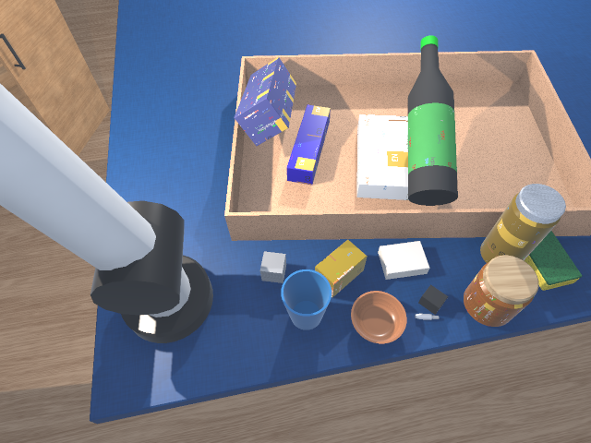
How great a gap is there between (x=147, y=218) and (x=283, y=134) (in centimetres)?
40.1

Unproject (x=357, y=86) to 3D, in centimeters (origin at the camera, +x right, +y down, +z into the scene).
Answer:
(13.6, -29.6, 92.3)

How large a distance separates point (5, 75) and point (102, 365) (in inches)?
66.77

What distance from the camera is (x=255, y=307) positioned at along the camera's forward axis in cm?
64.7

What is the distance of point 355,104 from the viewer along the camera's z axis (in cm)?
89.0

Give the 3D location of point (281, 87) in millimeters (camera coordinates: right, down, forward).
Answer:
(-26, -248, 780)

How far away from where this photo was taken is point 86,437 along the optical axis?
1.247 m

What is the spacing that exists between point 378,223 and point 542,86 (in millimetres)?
468

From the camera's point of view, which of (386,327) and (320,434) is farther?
(320,434)

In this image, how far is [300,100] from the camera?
902 mm

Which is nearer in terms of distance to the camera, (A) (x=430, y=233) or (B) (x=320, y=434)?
(A) (x=430, y=233)

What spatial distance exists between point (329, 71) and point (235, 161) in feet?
1.077

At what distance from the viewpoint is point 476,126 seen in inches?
33.34

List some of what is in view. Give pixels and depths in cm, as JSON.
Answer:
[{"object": "sponge", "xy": [552, 264], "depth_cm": 64.9}, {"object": "box", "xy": [308, 145], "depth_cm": 77.7}, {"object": "block", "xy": [273, 267], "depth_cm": 64.7}]

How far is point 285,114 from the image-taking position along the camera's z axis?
74.1 centimetres

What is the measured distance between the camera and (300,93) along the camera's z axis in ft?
2.996

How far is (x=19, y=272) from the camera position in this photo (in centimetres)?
155.7

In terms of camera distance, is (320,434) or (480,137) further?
(320,434)
